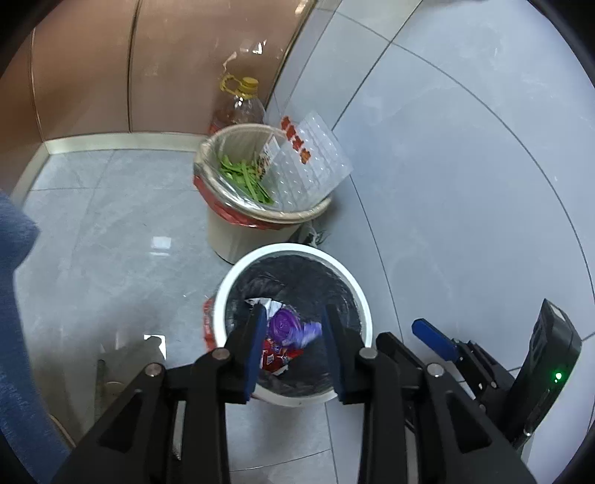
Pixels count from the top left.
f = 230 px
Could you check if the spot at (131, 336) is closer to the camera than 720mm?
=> Yes
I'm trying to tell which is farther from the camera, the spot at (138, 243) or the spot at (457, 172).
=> The spot at (138, 243)
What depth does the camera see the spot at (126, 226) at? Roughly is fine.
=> 512mm
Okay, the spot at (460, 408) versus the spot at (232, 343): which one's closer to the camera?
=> The spot at (460, 408)
